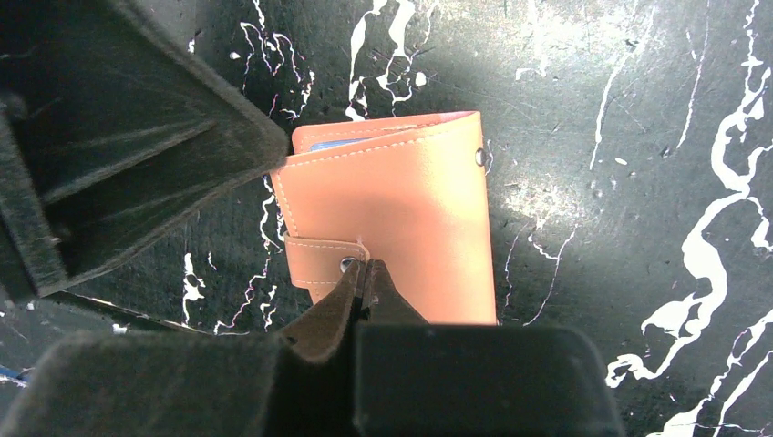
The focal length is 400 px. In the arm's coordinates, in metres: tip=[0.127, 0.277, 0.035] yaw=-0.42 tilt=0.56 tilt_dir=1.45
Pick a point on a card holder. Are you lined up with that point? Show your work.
Card holder: at (379, 182)
Where the gripper would land: (378, 244)
Error right in the image ≈ 0.004 m
Error up in the image ≈ 0.032 m
Image right, in the arm's axes = (cos(yaw), sin(yaw)) = (cos(-0.42), sin(-0.42)) = (0.913, -0.408)
Image up, in the arm's axes = (-sin(yaw), cos(yaw)) = (0.408, 0.913)
Move = error right × image right + error up × image up = 0.004 × (0.913, -0.408) + 0.032 × (0.408, 0.913) = (0.017, 0.028) m
Goal = tip + move = (0.127, 0.277) + (0.017, 0.028) = (0.144, 0.305) m
Length of the move = √(0.017² + 0.028²) = 0.033 m
Lined up (within 0.02 m)? 0.033 ≥ 0.02, so no
